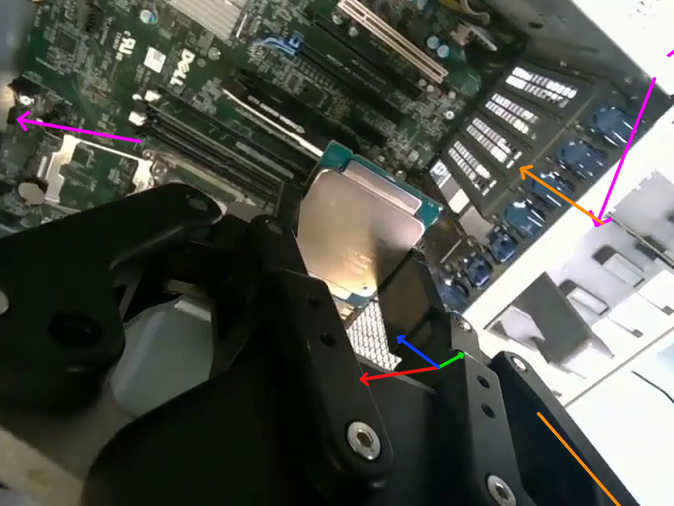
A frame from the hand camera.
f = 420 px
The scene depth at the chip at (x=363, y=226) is 15 centimeters.
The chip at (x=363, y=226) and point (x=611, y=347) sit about 48 centimeters from each other.
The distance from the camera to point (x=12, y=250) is 7 centimeters.
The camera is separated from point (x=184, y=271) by 10 centimeters.
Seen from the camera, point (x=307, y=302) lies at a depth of 9 centimeters.
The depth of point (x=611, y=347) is 49 centimeters.
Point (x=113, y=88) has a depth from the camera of 30 centimeters.
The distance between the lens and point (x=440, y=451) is 8 centimeters.
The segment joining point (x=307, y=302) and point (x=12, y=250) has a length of 5 centimeters.
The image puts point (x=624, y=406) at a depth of 55 centimeters.
